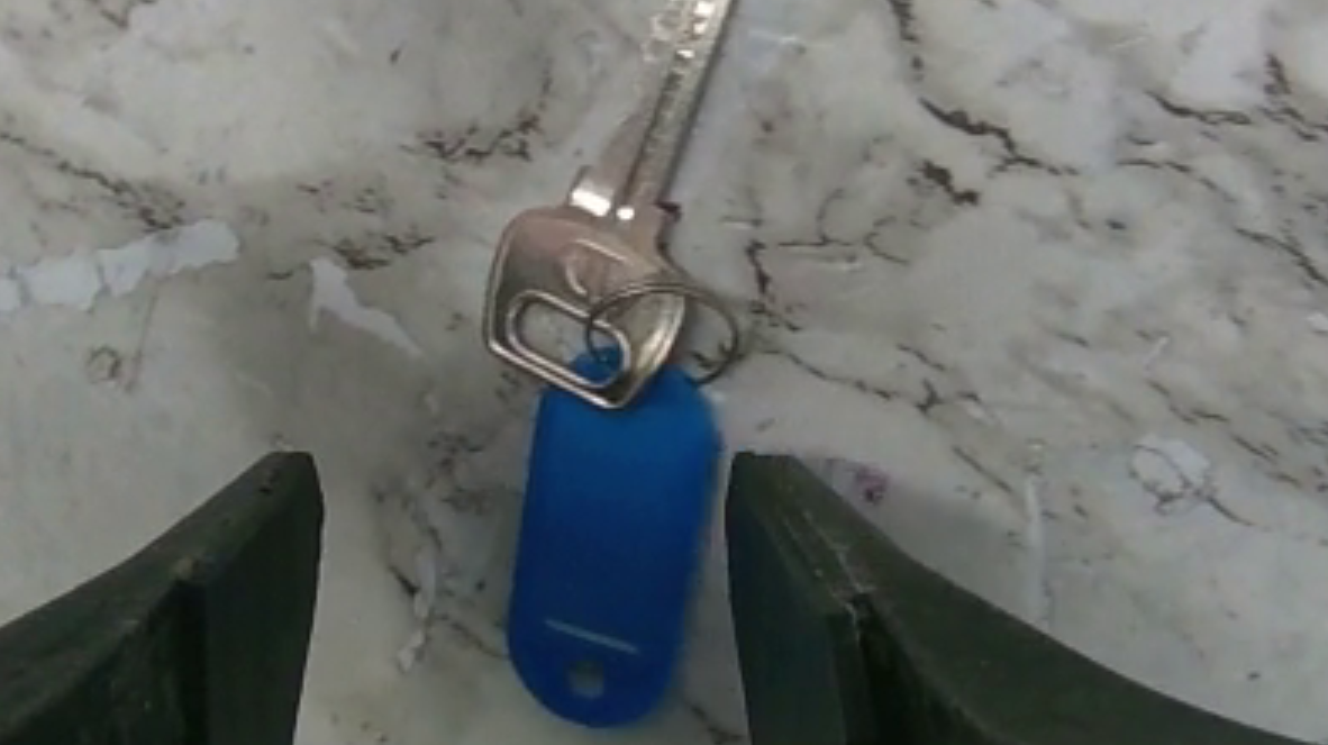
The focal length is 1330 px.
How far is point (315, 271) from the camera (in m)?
0.171
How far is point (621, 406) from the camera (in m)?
0.156
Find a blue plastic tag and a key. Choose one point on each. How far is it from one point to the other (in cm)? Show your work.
Blue plastic tag: at (618, 493), depth ~ 15.7 cm
Key: at (571, 257), depth ~ 15.7 cm
Gap in the image plane ~ 2.8 cm
Depth gap = 15.7 - 15.7 = 0.0 cm
Straight-line distance = sqrt(gap in the image plane**2 + depth gap**2) = sqrt(2.8**2 + 0.0**2) = 2.8 cm
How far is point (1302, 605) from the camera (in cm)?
13.9
